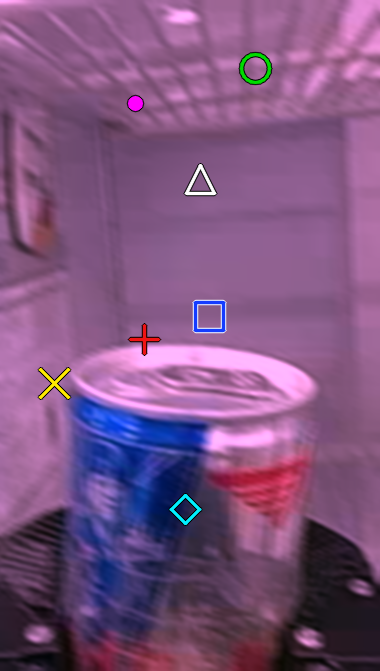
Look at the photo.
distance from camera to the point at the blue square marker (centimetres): 54.0
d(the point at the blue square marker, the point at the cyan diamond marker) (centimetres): 41.7
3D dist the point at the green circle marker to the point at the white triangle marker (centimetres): 19.5
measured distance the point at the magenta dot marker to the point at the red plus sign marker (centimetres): 20.9
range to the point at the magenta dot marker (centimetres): 40.1
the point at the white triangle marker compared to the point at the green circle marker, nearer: point at the green circle marker
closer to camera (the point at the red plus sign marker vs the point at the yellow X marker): point at the yellow X marker
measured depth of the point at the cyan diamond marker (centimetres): 12.7
